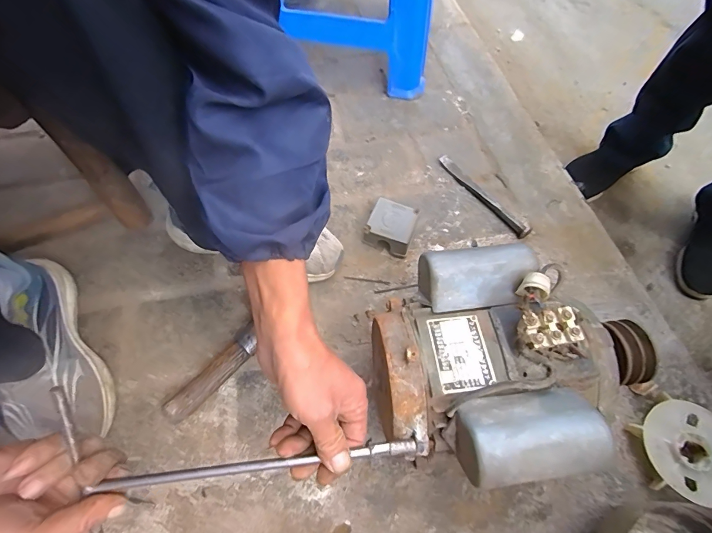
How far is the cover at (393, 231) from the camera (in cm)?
60.1
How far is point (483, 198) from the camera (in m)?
0.644
